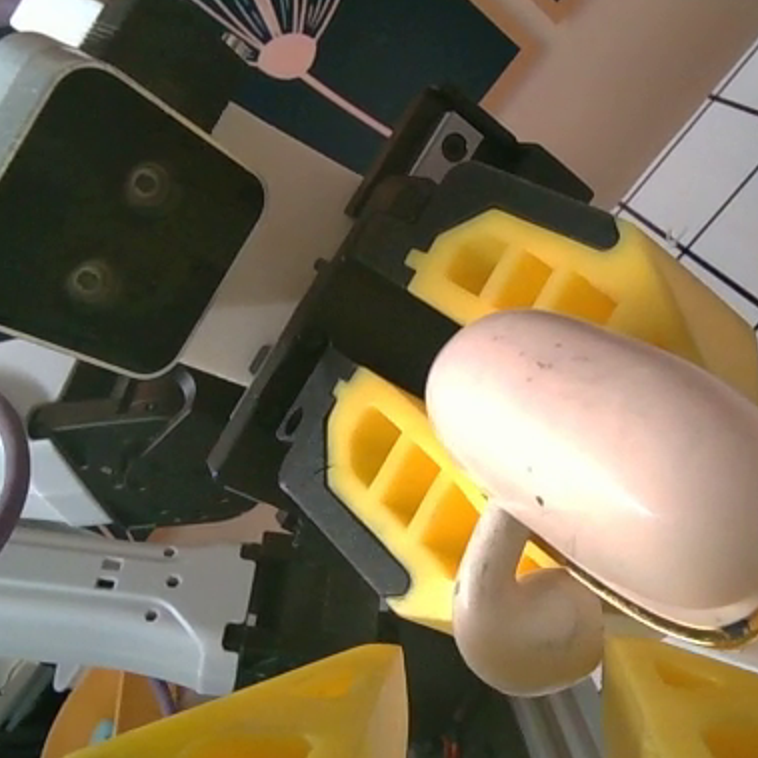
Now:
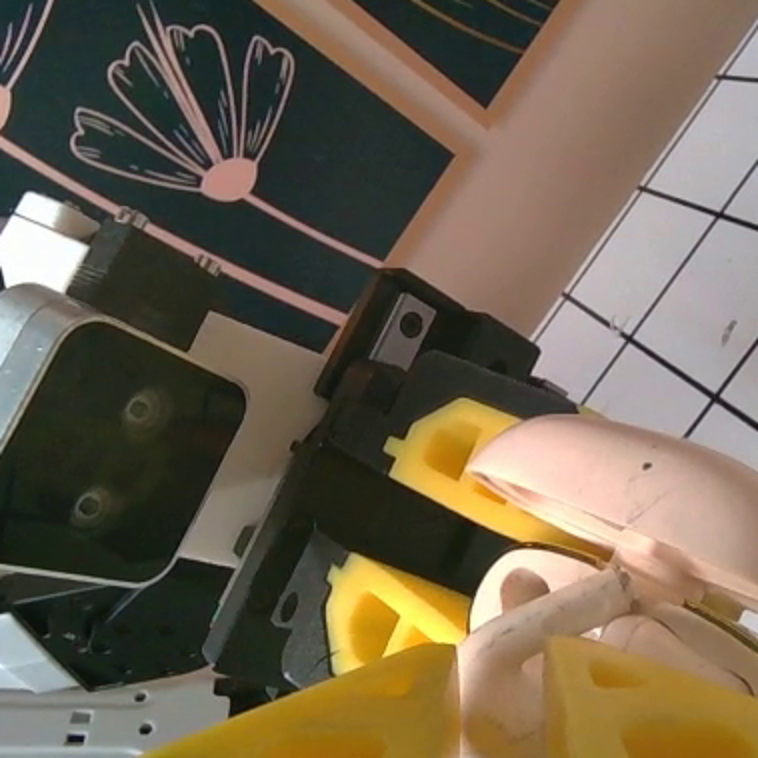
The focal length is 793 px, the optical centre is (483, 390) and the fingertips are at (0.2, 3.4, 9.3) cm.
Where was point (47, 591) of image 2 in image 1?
[86, 419]
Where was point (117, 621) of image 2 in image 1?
[151, 456]
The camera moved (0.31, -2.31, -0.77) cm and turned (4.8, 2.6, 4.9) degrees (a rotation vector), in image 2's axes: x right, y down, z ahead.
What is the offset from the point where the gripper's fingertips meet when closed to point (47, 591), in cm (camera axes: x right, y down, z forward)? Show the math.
Same point in image 1: (86, 419)
Lens distortion: small
With the camera's turn undone = (86, 419) rotated by (-4.8, -2.6, -4.9) degrees = (43, 524)
Parallax in y = 524 - 591 = -67 px
Pixels from centre = 524 - 390 = 134 px
Depth = (focal length * move down - pixels from centre * move ahead) / parallax = (793 * (-2.31) - 134 * (-0.77)) / (-67) = (-1831.83 - (-103.18)) / (-67) = -1728.65 / (-67) = 25.8 cm
Right of the camera ~ -14.4 cm
Down from the camera ~ 6.6 cm
From the fingertips = (right, down, depth) - fingertips = (-14.4, 6.6, 25.8) - (0.2, 3.4, 9.3) = (-14.6, 3.2, 16.5) cm
Between the fingers? no
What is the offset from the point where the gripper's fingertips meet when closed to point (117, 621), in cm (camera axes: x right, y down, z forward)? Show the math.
Same point in image 1: (151, 456)
Lens distortion: small
With the camera's turn undone = (151, 456) rotated by (-4.8, -2.6, -4.9) degrees = (114, 556)
Parallax in y = 556 - 621 = -65 px
Pixels from centre = 556 - 390 = 166 px
Depth = (focal length * move down - pixels from centre * move ahead) / parallax = (793 * (-2.31) - 166 * (-0.77)) / (-65) = (-1831.83 - (-127.82)) / (-65) = -1704.01 / (-65) = 26.2 cm
Right of the camera = (x - centre x) * depth / focal length = (117 - 483) * 26.2 / 793 = -12.1 cm
Down from the camera = (y - centre y) * depth / focal length = (621 - 390) * 26.2 / 793 = 7.6 cm
From the fingertips = (right, down, depth) - fingertips = (-12.1, 7.6, 26.2) - (0.2, 3.4, 9.3) = (-12.3, 4.2, 16.9) cm
Between the fingers? no
